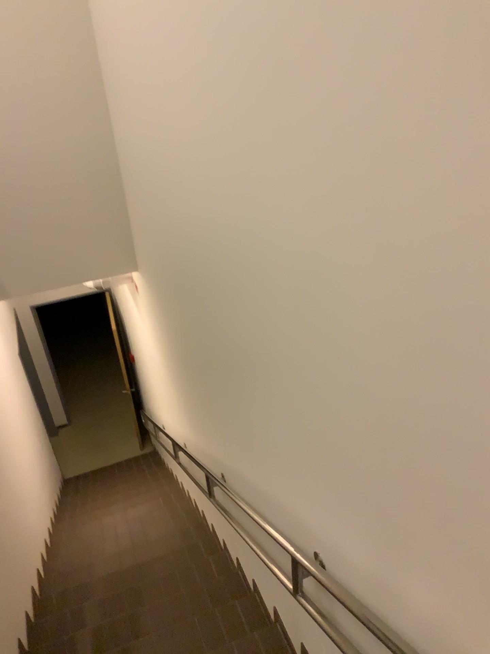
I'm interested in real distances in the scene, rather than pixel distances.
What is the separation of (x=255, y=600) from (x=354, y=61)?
8.73 ft

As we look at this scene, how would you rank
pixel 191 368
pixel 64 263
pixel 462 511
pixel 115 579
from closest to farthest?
1. pixel 462 511
2. pixel 191 368
3. pixel 115 579
4. pixel 64 263

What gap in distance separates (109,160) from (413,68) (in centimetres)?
313

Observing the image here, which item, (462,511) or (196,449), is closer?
(462,511)

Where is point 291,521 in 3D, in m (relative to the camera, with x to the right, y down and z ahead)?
(0.16, 0.67, 1.81)

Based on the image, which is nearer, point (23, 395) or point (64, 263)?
point (64, 263)

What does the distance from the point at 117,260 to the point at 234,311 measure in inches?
89.2

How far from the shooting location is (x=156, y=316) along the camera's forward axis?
3.99 m

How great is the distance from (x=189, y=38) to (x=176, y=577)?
283 centimetres

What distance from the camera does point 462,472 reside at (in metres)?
0.83

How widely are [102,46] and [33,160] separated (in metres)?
0.87

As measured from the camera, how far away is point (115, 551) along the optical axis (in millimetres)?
3805

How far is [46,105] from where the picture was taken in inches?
128

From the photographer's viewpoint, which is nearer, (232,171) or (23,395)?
(232,171)

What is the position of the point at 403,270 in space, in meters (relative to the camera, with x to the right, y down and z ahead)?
(0.25, -0.08, 0.85)

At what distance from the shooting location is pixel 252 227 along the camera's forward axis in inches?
57.4

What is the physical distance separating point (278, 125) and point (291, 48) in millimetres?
165

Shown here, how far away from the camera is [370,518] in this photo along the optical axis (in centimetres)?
121

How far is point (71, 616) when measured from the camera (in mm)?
3037

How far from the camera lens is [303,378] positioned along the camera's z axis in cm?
138

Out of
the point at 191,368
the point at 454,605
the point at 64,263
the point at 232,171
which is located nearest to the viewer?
the point at 454,605

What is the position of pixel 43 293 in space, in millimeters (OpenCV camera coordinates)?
(-1439, -188, 3902)

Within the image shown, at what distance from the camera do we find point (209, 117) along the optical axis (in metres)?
1.57
